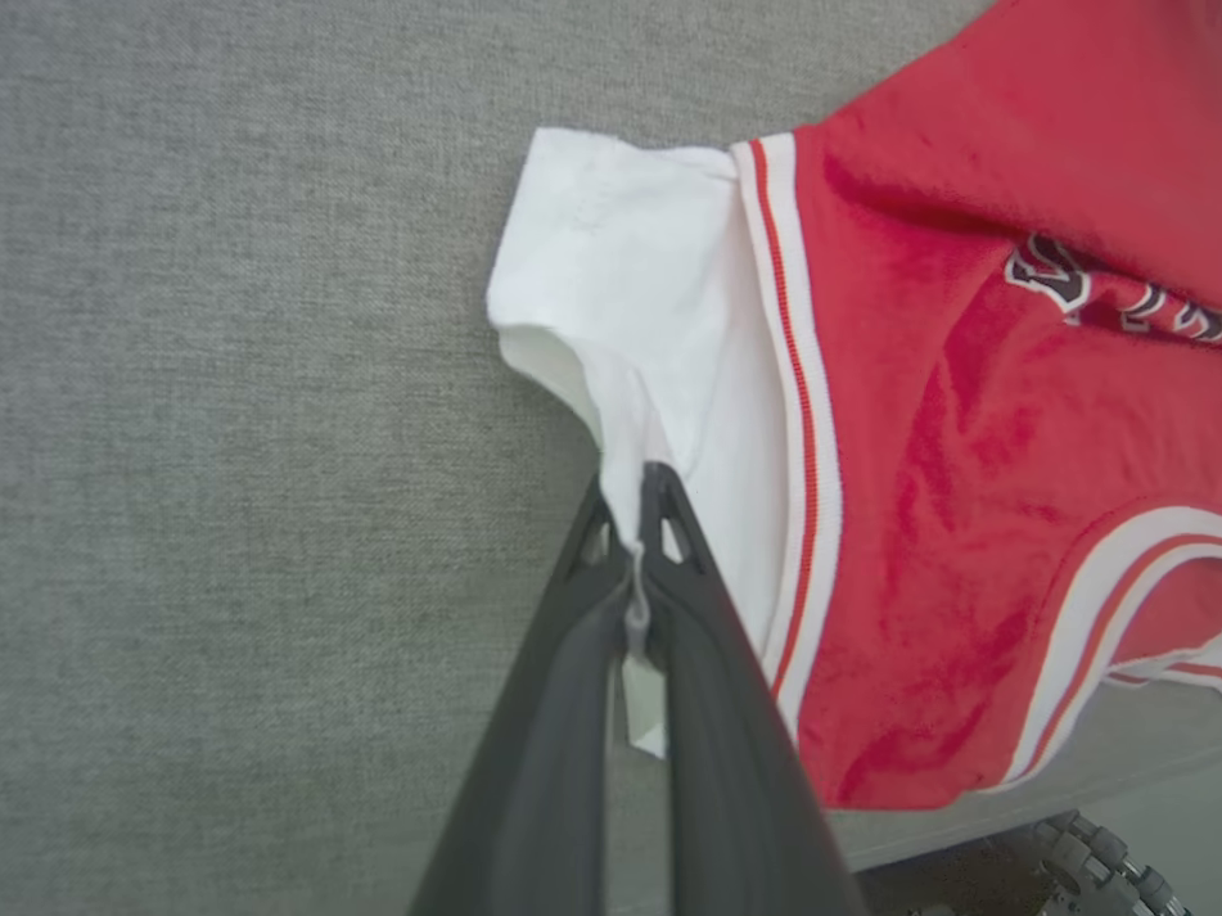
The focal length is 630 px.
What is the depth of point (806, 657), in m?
0.149
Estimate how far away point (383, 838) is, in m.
0.131
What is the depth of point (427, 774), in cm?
13.3
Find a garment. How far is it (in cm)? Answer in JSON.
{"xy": [987, 425], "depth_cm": 17.1}
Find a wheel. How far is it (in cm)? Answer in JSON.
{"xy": [1091, 861], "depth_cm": 39.9}
